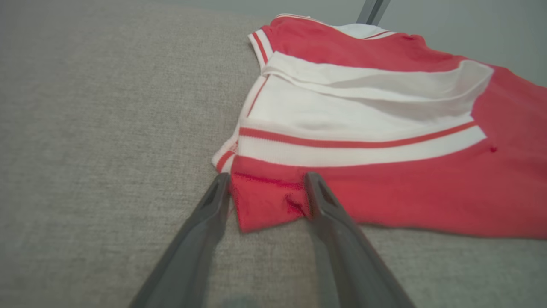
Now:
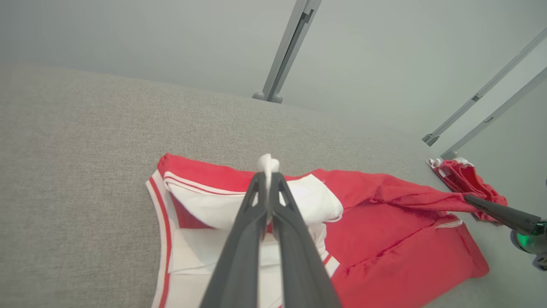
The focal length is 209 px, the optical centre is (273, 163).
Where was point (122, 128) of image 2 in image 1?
[212, 39]
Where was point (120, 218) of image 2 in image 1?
[218, 130]
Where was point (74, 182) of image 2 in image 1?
[159, 84]
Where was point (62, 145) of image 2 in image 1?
[146, 48]
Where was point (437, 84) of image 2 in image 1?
out of view
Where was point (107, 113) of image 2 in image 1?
[193, 25]
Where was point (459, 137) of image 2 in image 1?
out of view
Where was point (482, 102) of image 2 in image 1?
out of view
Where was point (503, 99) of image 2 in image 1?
out of view
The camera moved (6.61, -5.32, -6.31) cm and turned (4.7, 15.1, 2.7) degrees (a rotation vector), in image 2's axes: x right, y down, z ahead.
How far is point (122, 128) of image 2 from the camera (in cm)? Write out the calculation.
In image 1: (212, 39)
Lens distortion: small
With the camera's turn undone = (212, 39) rotated by (-4.7, -15.1, -2.7) degrees = (144, 52)
Shift in y = 52 - 128 = -76 px
Pixels from centre = 52 - 163 = -111 px
Depth = (focal length * move down - pixels from centre * move ahead) / shift = (209 * (-5.32) - (-111) * (-6.31)) / (-76) = (-1111.88 - 700.41) / (-76) = -1812.29 / (-76) = 23.8 cm
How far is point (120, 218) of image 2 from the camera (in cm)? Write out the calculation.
In image 1: (218, 130)
Lens distortion: small
With the camera's turn undone = (218, 130) rotated by (-4.7, -15.1, -2.7) degrees = (153, 149)
Shift in y = 149 - 218 = -69 px
Pixels from centre = 149 - 163 = -14 px
Depth = (focal length * move down - pixels from centre * move ahead) / shift = (209 * (-5.32) - (-14) * (-6.31)) / (-69) = (-1111.88 - 88.34) / (-69) = -1200.22 / (-69) = 17.4 cm
